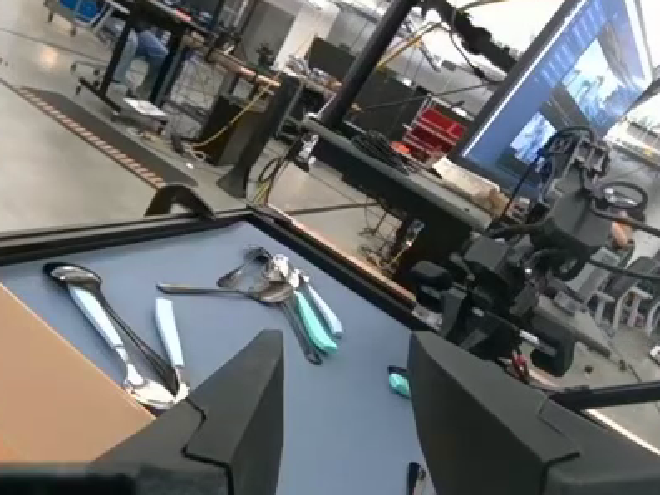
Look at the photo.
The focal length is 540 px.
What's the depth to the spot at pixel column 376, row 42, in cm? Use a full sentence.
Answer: Measured from the camera, the spot at pixel column 376, row 42 is 118.2 cm away.
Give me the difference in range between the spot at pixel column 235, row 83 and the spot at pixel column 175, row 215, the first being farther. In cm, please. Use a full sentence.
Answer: From the viewpoint, the spot at pixel column 235, row 83 is farther than the spot at pixel column 175, row 215 by approximately 421.2 cm.
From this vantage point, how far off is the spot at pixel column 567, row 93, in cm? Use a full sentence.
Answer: Measured from the camera, the spot at pixel column 567, row 93 is 111.9 cm away.
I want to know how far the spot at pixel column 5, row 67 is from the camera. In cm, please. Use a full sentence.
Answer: The camera is separated from the spot at pixel column 5, row 67 by 404.2 cm.
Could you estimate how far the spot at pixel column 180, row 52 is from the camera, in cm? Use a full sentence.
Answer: The estimated depth of the spot at pixel column 180, row 52 from the camera is 464.7 cm.
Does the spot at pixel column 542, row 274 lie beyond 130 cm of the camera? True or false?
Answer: False.
